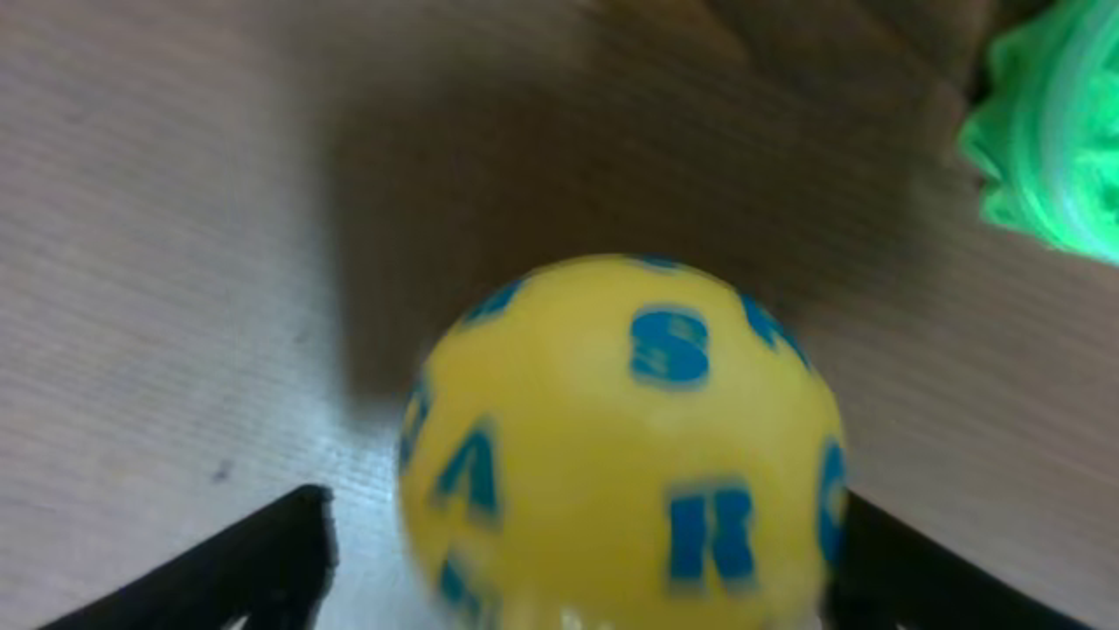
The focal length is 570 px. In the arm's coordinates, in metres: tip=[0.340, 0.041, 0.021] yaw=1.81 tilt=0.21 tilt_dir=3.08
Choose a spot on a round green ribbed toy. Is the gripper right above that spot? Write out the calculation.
Round green ribbed toy: pixel (1039, 139)
Where the gripper would land: (550, 432)
Error right in the image: about 0.081 m
Error up in the image: about 0.063 m
Image right, in the arm's axes = (cos(yaw), sin(yaw)) = (cos(1.81), sin(1.81)) = (-0.237, 0.972)
Image up, in the arm's axes = (-sin(yaw), cos(yaw)) = (-0.972, -0.237)
Move = error right * image right + error up * image up = 0.081 * (-0.237, 0.972) + 0.063 * (-0.972, -0.237) = (-0.080, 0.064) m
Target = tip + move = (0.340, 0.041) + (-0.080, 0.064) = (0.260, 0.105) m
Length of the move = sqrt((-0.080)^2 + 0.064^2) = 0.102 m
Lined up (within 0.02 m)? 0.102 >= 0.02, so no
